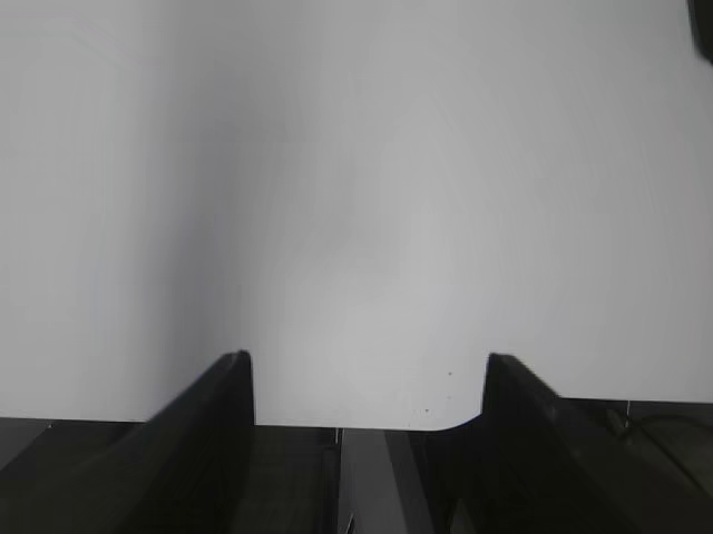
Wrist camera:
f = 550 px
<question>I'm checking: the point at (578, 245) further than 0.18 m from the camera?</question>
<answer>yes</answer>
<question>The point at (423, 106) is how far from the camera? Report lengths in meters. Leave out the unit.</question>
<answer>0.333</answer>
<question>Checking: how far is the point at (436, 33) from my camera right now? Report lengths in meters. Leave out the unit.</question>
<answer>0.329</answer>
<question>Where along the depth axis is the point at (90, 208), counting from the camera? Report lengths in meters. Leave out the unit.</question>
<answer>0.324</answer>
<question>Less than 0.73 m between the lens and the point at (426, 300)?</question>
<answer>yes</answer>
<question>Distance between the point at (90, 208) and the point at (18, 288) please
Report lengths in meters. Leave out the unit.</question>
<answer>0.063</answer>
